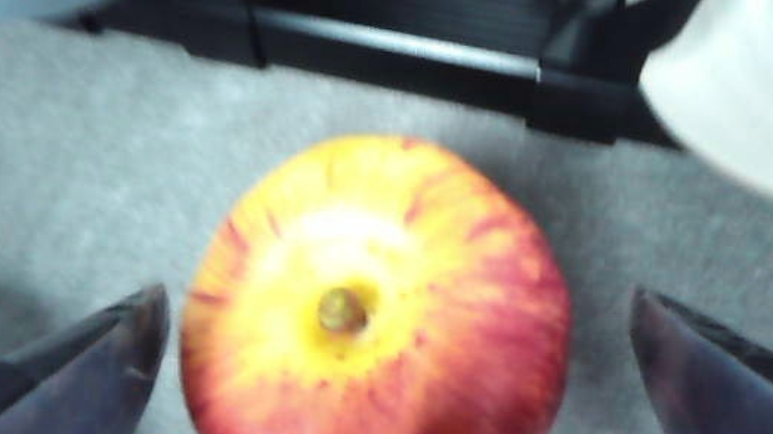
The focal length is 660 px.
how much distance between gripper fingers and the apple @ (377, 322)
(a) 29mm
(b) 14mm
a
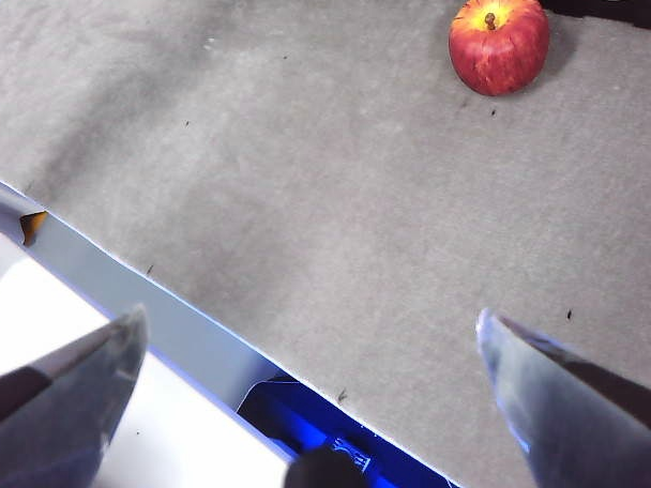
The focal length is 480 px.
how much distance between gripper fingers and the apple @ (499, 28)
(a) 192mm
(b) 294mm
b
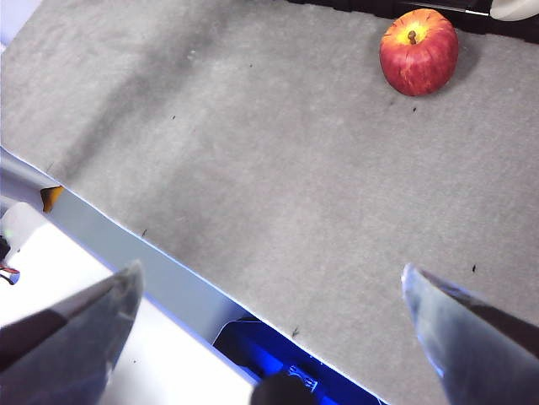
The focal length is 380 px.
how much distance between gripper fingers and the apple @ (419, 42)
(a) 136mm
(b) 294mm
b
